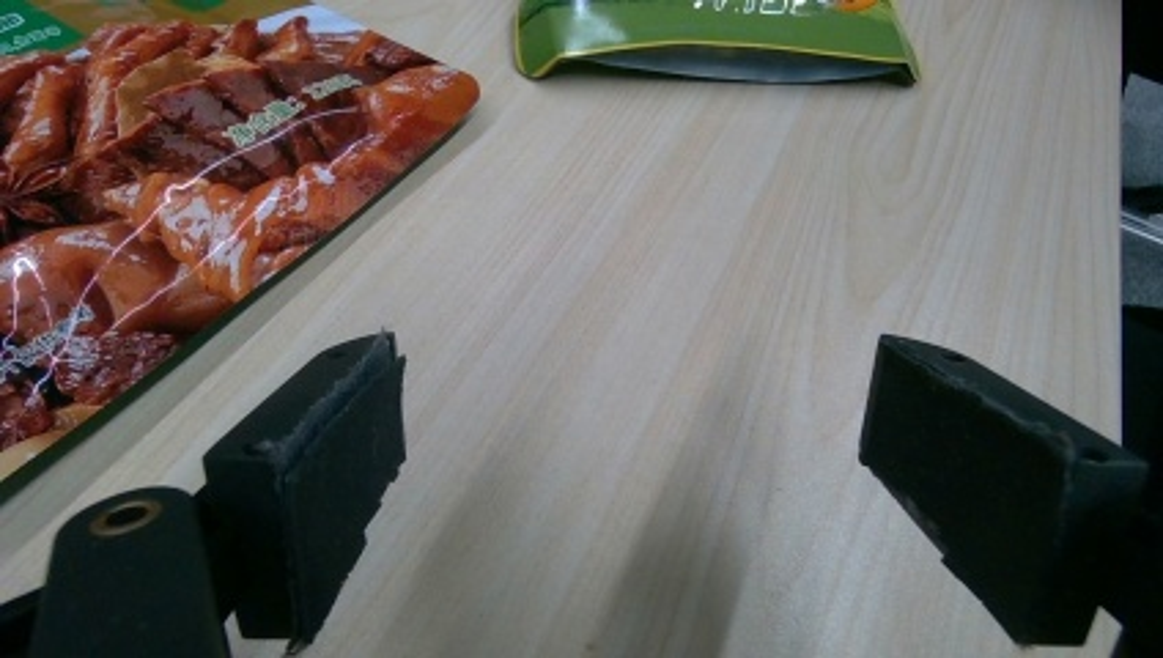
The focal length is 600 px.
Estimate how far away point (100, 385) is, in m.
0.12
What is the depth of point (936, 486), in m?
0.08
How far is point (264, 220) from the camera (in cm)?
14.5
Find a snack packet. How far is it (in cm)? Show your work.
Position in the image: (728, 39)
Endpoints: (517, 42), (906, 42)
Apparent span = 906 - 517 = 389 px
Physical span ≈ 13.4 cm
Distance = focal length × physical span / apparent span = 600 × 13.4 / 389 = 20.7 cm
